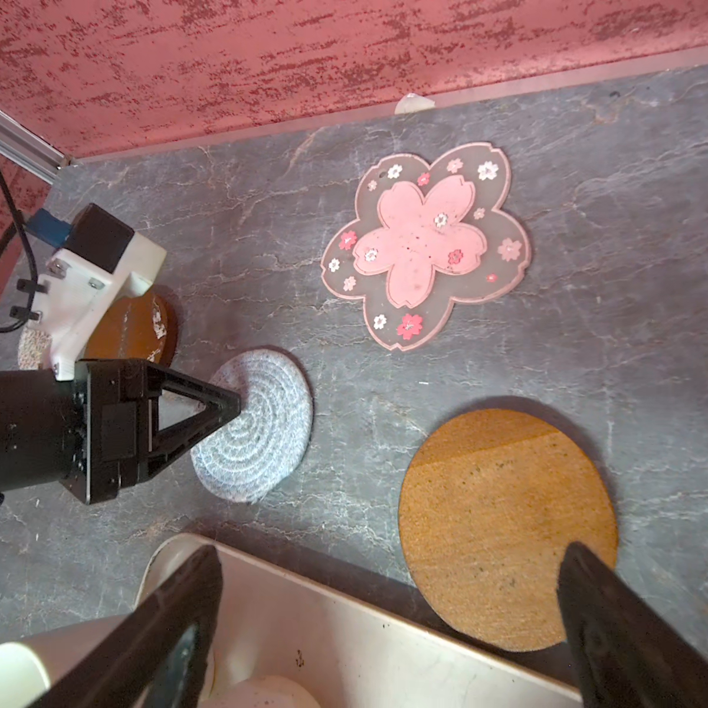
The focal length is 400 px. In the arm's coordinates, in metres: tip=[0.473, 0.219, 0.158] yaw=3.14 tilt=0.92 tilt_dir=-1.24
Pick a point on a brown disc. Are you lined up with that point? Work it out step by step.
Brown disc: pixel (500, 521)
Where the gripper would land, going straight down: (484, 547)
Gap right in the image ≈ 0.009 m
Gap up in the image ≈ 0.011 m
Image right, in the arm's axes = (cos(yaw), sin(yaw)) = (cos(3.14), sin(3.14)) = (-1.000, 0.002)
Image up, in the arm's axes = (-sin(yaw), cos(yaw)) = (-0.002, -1.000)
Move = gap right × image right + gap up × image up = 0.009 × (-1.000, 0.002) + 0.011 × (-0.002, -1.000) = (-0.009, -0.011) m
Target = tip + move = (0.473, 0.219) + (-0.009, -0.011) = (0.464, 0.208) m
Distance to move = √((-0.009)² + (-0.011)²) = 0.014 m
Lined up (within 0.02 m)? 0.014 < 0.02, so yes
